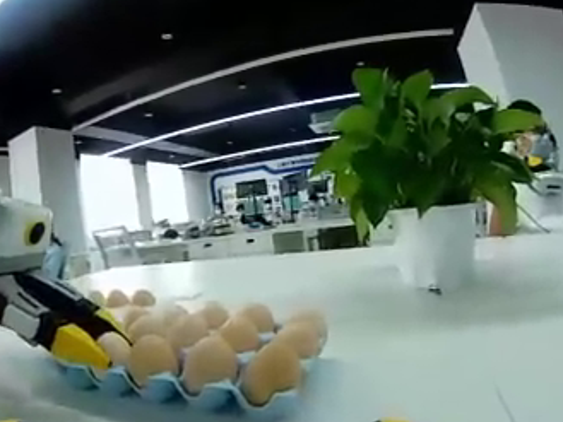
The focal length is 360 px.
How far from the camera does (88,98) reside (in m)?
3.529

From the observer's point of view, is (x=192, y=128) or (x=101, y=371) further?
(x=192, y=128)

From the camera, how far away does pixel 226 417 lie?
22.7cm

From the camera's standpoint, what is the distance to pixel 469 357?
0.276 metres

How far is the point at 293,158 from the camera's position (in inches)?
215.91

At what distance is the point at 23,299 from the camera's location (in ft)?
0.779

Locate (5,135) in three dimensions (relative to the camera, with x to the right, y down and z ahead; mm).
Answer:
(-3500, -1134, 3631)

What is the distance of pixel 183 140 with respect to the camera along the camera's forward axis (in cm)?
528.6

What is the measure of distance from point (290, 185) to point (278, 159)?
43.6 cm

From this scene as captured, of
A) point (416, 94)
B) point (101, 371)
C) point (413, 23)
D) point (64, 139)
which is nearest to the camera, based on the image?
point (101, 371)

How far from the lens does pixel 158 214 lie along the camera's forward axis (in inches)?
199.44

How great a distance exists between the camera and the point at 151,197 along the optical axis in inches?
198.96

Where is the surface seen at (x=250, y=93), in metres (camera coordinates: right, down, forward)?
(-0.355, -1.582, 4.631)

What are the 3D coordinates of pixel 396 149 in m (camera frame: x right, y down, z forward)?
(0.168, -0.090, 0.499)

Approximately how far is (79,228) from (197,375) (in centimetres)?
475.1

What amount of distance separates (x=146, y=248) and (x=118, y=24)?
6.683 feet

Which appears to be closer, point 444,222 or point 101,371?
point 101,371

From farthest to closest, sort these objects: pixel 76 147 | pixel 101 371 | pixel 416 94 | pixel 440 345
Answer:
pixel 76 147 → pixel 416 94 → pixel 440 345 → pixel 101 371

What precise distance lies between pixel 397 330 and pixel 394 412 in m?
0.171

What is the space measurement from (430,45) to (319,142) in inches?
93.20

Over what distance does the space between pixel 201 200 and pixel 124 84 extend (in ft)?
7.581

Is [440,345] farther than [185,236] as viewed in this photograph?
No

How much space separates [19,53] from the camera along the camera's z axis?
7.553 feet
